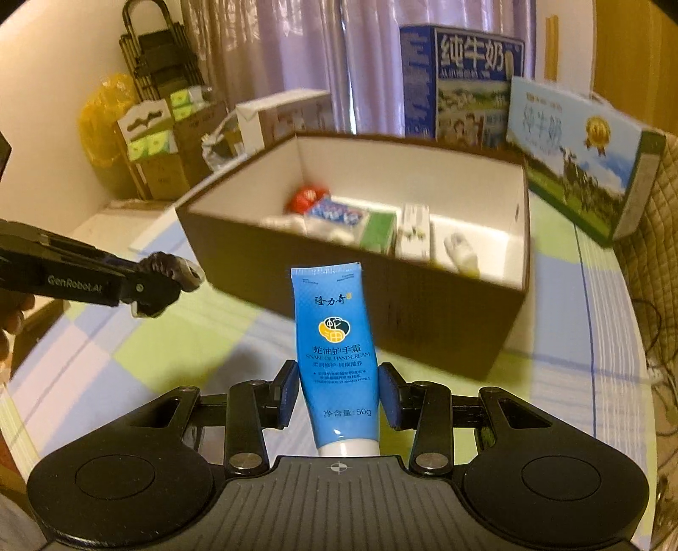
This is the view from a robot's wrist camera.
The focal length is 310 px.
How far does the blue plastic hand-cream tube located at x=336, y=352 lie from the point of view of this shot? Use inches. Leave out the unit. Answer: 5.6
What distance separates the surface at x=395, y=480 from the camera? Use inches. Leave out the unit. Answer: 2.1
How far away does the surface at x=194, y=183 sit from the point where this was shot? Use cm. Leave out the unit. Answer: 116.2
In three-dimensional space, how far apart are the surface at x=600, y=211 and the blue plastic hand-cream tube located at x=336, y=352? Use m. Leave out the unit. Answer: 0.465
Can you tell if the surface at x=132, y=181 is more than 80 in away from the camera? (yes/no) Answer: No.
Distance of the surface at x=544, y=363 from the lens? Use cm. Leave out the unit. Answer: 26.1
